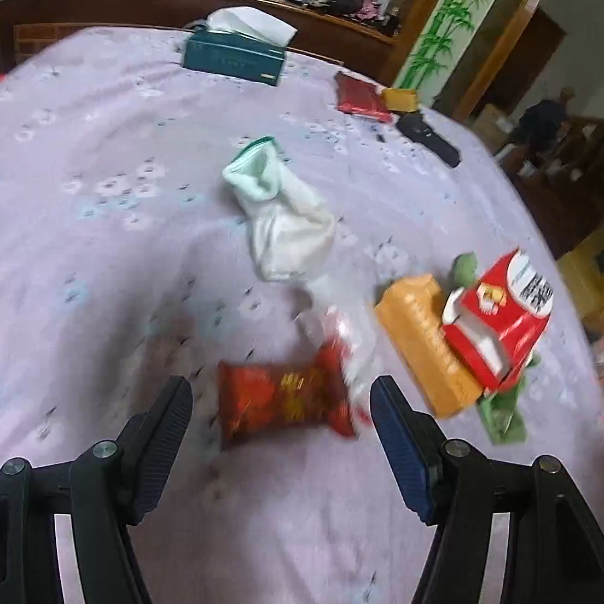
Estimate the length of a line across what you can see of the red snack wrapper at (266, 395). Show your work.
Real span ~ 6.9 cm
Edges: (217, 400), (345, 387)
Apparent span = sqrt((345 - 217)**2 + (400 - 387)**2) = 129 px
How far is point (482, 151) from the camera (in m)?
0.573
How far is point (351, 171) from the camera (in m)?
0.346
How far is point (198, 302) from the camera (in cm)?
21.0
